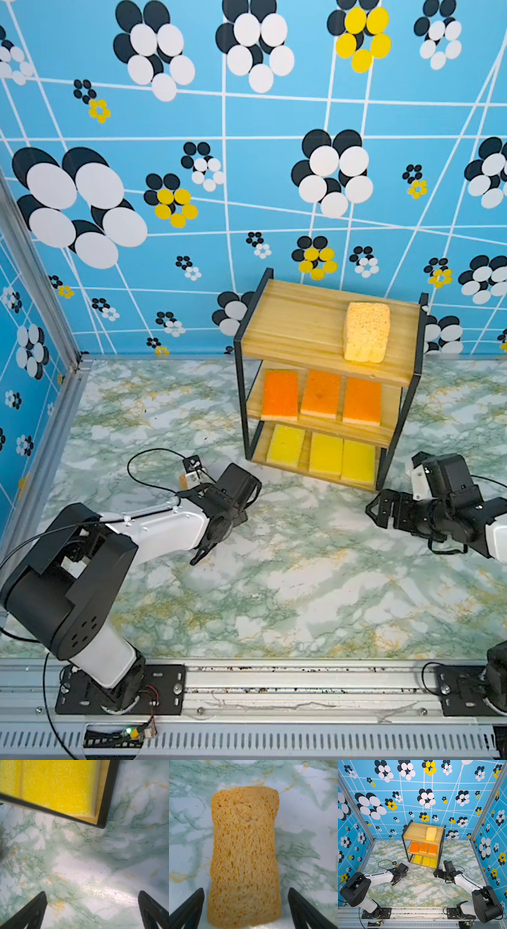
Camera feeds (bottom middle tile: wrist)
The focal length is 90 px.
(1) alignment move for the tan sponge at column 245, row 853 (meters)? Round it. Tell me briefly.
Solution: Move the gripper 0.00 m to the right and 0.04 m up.
